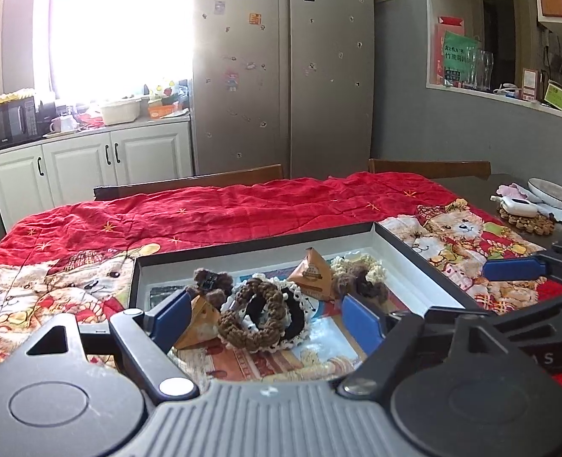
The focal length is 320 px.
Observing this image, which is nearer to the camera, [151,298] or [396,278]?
[151,298]

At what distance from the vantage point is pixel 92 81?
5.560 ft

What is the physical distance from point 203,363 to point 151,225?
0.993ft

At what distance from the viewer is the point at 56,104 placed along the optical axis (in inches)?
60.39

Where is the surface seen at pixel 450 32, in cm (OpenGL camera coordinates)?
(71.3, 80.4, -98.6)

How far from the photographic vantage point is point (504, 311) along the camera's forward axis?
0.964ft

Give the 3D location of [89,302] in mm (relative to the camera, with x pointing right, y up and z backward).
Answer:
(-225, -89, -316)

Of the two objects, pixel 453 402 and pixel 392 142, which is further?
pixel 392 142

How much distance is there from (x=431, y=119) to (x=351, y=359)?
4.284ft

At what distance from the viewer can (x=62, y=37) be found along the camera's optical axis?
4.843 ft

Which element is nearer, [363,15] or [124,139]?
[363,15]

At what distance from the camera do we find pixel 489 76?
3.257 ft

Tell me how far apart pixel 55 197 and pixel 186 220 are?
5.134ft

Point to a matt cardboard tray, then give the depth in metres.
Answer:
(401, 271), 0.370 metres

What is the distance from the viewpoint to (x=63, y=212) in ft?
1.689

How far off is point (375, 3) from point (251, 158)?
111.4 centimetres

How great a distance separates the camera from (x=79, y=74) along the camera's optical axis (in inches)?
64.64

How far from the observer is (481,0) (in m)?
0.976
